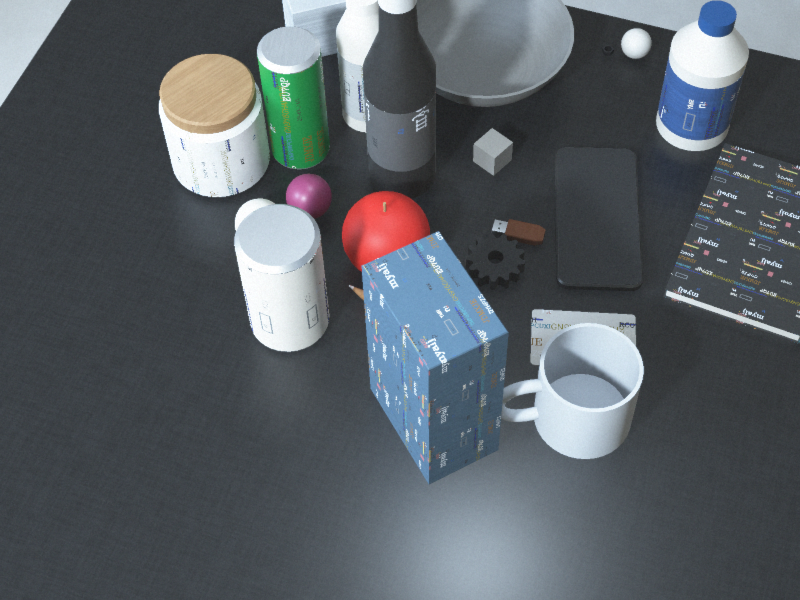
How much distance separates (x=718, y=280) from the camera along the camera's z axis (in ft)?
3.85

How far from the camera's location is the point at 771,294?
116.5cm

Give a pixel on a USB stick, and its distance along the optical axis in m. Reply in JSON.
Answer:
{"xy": [520, 231], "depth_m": 1.210}

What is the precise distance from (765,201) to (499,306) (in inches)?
10.00

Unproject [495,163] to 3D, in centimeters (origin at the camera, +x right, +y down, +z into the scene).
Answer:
(8.5, -12.1, 124.1)

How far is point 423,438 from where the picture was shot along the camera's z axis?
103.9 centimetres

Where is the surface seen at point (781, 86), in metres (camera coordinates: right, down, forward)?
(0.355, -0.199, 1.306)

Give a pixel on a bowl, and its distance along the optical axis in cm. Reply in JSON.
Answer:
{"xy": [495, 47], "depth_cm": 133.4}

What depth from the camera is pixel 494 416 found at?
3.448 feet

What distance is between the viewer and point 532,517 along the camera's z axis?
1.07 meters

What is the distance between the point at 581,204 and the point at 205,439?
38.5 centimetres

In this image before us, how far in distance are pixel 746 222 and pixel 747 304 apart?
85 mm

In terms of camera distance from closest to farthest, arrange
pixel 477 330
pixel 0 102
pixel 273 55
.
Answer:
pixel 477 330, pixel 273 55, pixel 0 102

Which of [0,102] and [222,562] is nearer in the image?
[222,562]

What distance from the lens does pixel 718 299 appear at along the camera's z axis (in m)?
1.16

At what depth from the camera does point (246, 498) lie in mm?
1085

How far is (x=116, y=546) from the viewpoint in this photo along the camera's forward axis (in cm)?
106.6

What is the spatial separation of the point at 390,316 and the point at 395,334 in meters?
0.02

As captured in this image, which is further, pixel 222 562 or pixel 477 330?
pixel 222 562
